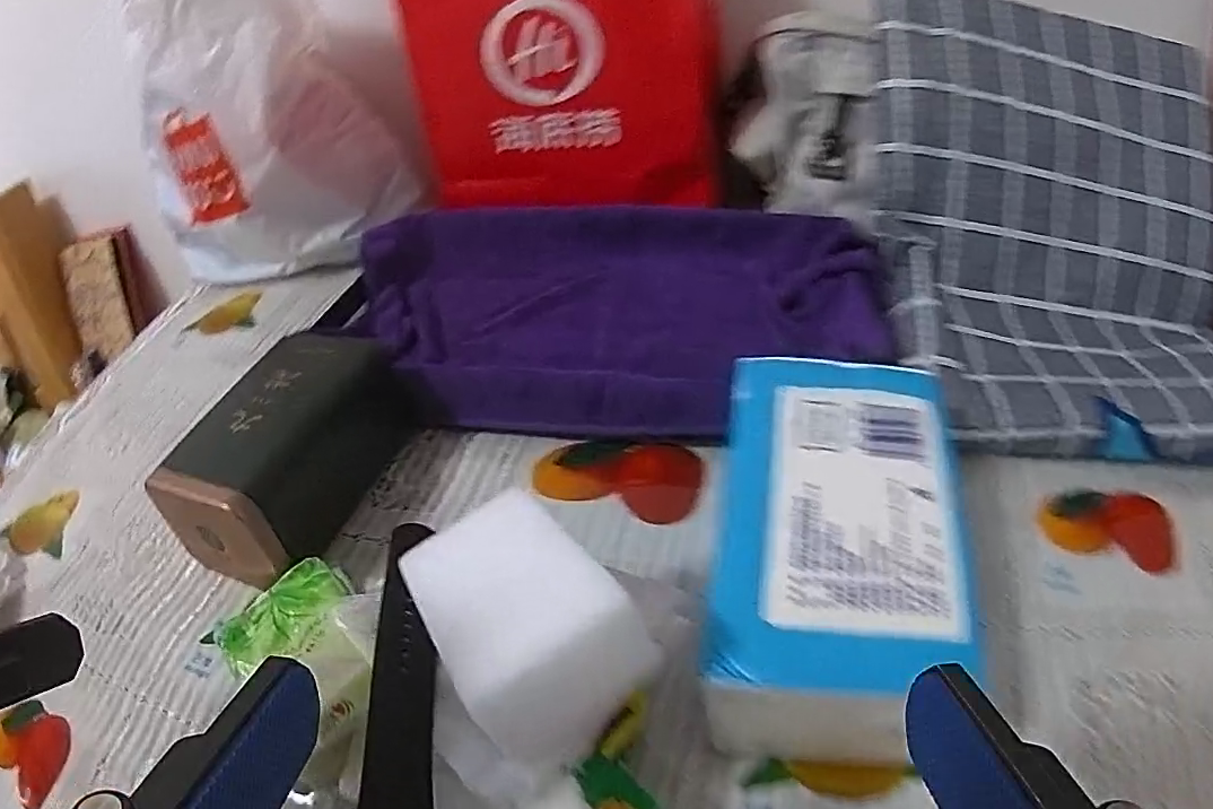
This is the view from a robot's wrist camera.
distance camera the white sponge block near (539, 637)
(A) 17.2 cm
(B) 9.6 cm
A
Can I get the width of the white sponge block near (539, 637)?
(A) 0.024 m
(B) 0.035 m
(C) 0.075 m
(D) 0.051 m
D
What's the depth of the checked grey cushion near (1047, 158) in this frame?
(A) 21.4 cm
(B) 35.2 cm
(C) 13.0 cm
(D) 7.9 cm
B
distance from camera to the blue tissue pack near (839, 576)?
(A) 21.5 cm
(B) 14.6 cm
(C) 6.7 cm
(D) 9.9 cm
A
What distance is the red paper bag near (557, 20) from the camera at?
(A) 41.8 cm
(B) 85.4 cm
A
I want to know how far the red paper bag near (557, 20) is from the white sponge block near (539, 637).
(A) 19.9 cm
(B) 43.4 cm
B
